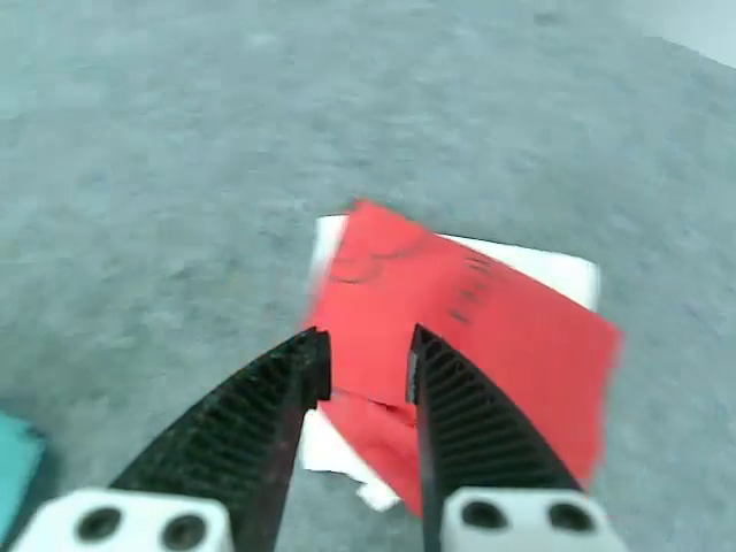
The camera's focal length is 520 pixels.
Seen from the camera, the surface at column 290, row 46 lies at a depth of 12 in.
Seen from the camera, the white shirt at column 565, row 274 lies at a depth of 12 in.
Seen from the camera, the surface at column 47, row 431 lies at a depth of 10 in.
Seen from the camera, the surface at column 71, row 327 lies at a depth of 11 in.
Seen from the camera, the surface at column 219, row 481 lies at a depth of 3 in.
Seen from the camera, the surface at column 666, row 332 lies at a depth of 14 in.
